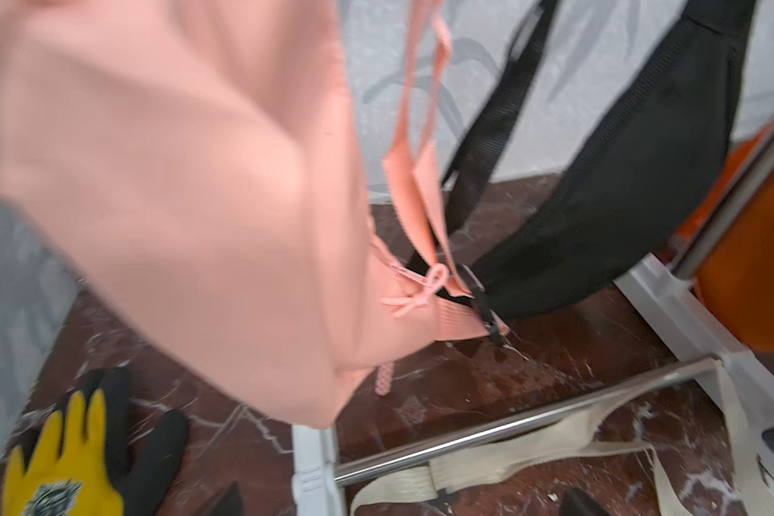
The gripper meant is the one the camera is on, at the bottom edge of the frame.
**Do we move right or left to line up with the beige strap at (484, 464)?**
Right

**Tell me the distance from the viewpoint to the beige strap at (484, 464). Roughly is fine.**
30 centimeters

